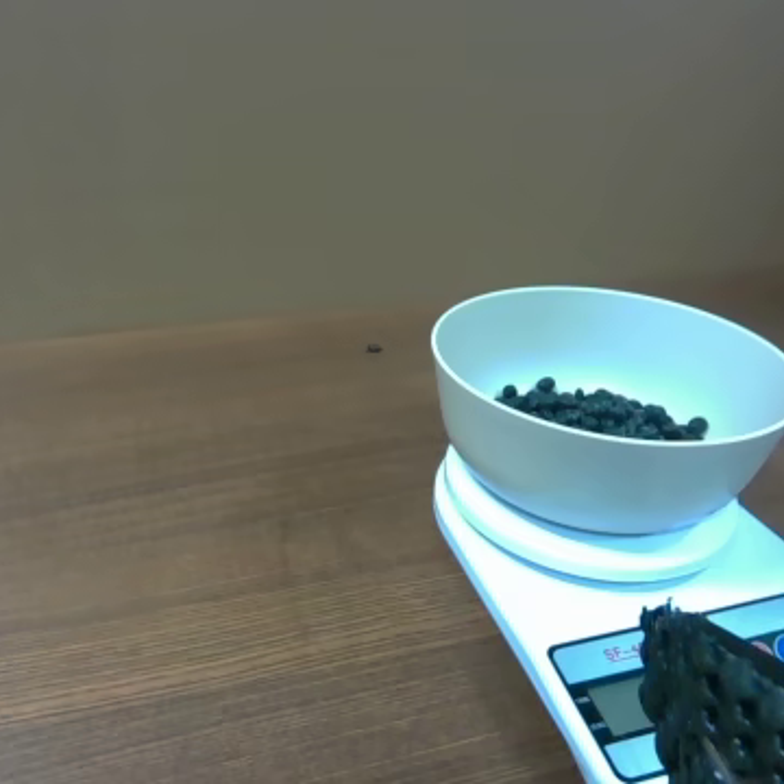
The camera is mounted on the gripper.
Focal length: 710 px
Q1. How far would my fingertips travel in a straight line to get to the white bowl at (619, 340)? (Unit: mm) Format: JSON
A1. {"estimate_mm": 352}

Q2. Along the gripper's forward direction, how far do the fingertips have left to the scale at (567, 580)? (Unit: mm) Format: JSON
A2. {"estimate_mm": 171}

Q3. I need to center on the scale. Shift left or right? Format: JSON
A3. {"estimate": "right"}

